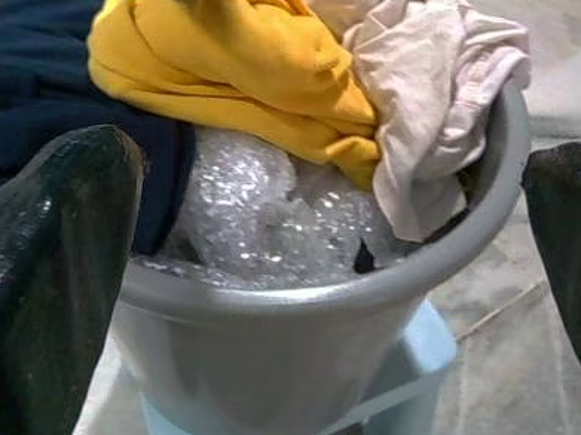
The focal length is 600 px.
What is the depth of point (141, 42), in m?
0.294
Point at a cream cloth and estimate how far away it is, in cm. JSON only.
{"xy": [415, 79], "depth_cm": 37.4}
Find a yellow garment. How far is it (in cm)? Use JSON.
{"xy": [235, 58], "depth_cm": 29.4}
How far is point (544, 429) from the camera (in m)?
0.844
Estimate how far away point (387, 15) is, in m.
0.408
